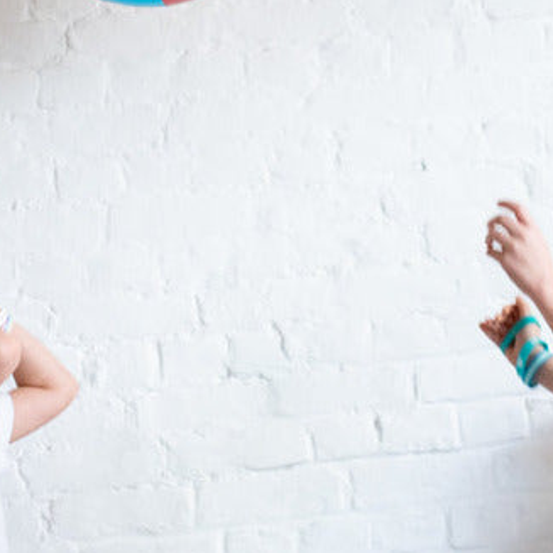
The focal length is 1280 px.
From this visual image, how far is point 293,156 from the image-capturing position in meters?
1.86

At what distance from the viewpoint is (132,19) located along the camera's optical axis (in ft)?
6.08

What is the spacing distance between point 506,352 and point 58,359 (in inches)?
25.1

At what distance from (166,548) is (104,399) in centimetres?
23

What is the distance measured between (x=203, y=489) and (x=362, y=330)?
1.07ft

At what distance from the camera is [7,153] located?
184cm

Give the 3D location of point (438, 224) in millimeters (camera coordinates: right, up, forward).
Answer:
(239, 77, 1878)

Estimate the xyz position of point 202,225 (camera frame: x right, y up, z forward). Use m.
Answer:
(-0.11, 0.07, 1.86)

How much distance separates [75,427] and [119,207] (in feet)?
1.06

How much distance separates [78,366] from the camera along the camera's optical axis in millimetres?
1848

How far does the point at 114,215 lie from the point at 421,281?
0.46 metres

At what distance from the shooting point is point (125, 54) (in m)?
1.85

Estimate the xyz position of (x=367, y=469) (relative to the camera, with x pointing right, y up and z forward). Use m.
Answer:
(0.13, -0.28, 1.89)

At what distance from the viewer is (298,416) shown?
1.88 metres

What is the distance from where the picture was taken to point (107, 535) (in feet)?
6.12

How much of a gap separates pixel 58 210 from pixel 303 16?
456 mm

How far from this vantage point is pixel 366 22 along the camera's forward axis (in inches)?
73.4

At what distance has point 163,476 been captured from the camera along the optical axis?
1.87m
